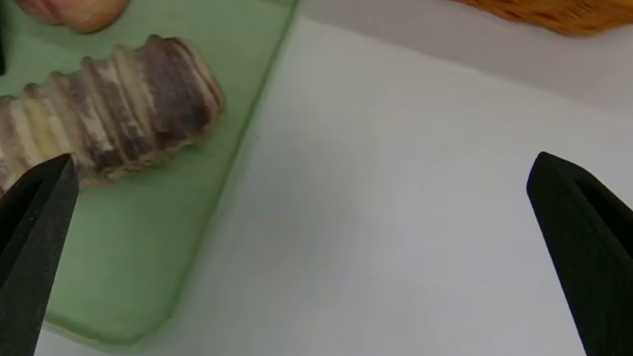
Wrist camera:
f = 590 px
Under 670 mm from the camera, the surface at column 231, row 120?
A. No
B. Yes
B. Yes

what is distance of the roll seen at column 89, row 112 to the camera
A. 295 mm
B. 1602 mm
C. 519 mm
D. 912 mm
A. 295 mm

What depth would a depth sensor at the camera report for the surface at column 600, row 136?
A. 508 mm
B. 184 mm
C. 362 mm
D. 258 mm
C. 362 mm

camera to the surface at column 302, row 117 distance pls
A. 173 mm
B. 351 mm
B. 351 mm

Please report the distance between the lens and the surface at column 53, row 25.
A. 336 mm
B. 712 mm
A. 336 mm

